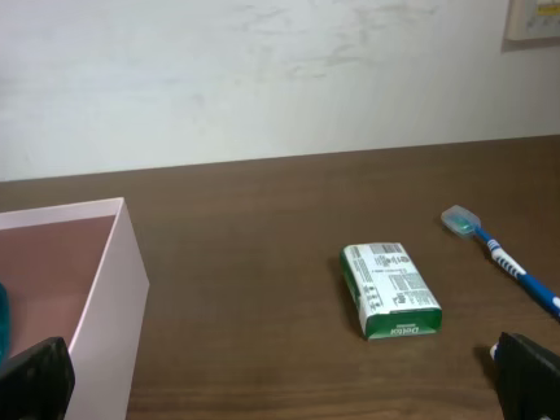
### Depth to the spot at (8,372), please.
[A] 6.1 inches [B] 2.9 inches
B

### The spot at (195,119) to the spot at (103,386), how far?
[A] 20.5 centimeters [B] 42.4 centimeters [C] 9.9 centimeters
B

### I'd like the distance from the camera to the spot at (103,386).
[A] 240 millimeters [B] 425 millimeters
A

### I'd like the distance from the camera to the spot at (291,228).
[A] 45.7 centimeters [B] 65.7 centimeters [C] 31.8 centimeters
A

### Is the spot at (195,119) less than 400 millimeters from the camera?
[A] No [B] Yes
A

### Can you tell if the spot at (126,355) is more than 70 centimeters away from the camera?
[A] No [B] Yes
A

